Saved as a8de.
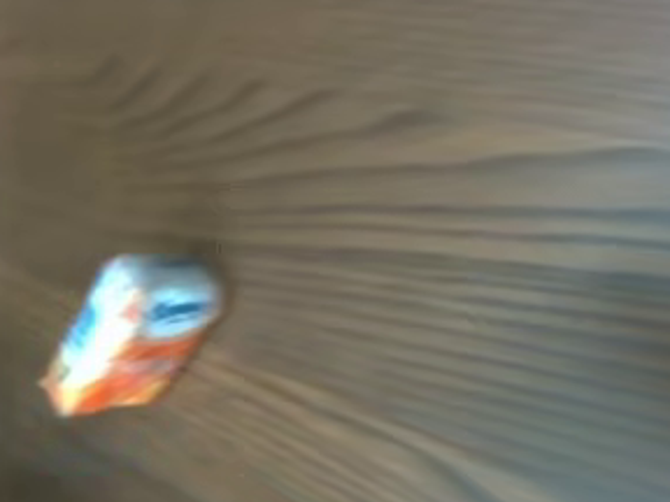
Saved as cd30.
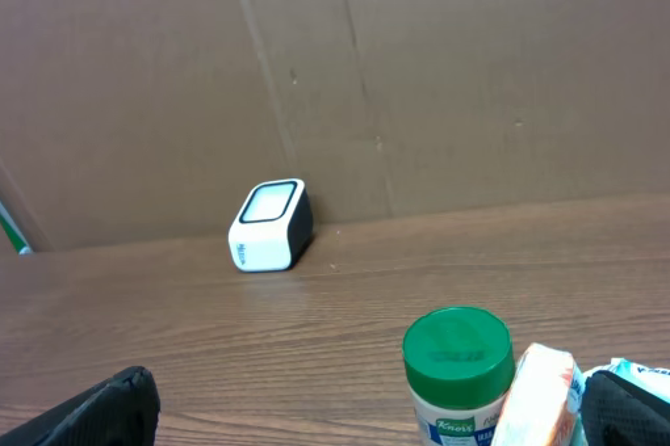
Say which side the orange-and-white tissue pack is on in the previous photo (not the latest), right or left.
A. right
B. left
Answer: B.
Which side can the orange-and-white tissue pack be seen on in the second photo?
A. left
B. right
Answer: B.
